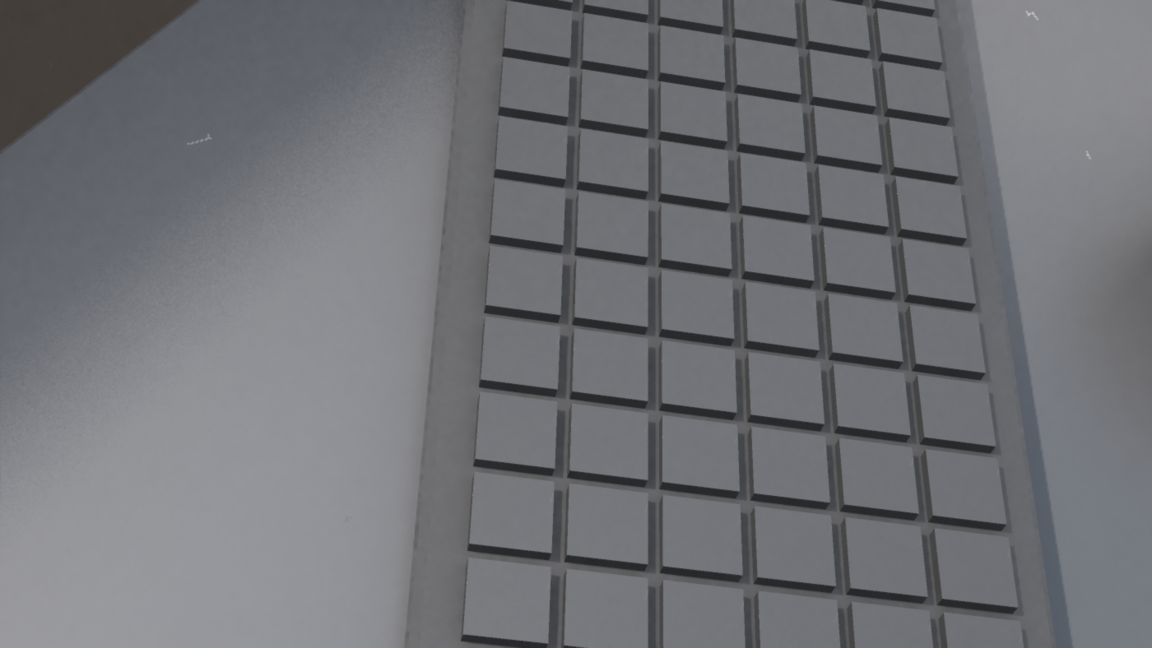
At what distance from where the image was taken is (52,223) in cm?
37.6

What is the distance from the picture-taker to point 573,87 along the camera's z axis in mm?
410

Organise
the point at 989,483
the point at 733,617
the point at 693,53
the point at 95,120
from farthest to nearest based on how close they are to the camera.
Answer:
the point at 693,53, the point at 95,120, the point at 989,483, the point at 733,617

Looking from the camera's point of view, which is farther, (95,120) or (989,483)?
(95,120)

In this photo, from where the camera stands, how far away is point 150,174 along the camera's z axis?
38.9cm

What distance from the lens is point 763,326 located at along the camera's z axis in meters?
0.38

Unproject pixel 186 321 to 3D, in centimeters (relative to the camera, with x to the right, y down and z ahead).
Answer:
(-8.3, 0.0, 36.8)

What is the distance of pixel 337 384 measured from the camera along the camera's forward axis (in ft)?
1.20

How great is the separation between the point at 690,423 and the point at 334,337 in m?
0.08

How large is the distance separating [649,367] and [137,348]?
0.353 feet

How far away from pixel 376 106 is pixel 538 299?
0.08 metres

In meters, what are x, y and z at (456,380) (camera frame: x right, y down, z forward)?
(-0.025, 0.012, 0.356)

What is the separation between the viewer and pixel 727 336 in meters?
0.37

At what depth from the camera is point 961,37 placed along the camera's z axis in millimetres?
448

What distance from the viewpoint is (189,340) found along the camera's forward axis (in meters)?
0.36

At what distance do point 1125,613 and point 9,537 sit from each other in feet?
0.76

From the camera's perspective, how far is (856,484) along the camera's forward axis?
356 millimetres

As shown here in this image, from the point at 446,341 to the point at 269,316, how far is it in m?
0.04

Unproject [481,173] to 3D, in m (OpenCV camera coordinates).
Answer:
(-0.021, -0.034, 0.389)

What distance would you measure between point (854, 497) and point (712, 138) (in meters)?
0.10

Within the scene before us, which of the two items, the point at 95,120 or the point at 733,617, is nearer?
the point at 733,617

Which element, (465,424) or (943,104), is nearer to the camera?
(465,424)

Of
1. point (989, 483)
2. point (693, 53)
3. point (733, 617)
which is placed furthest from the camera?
point (693, 53)
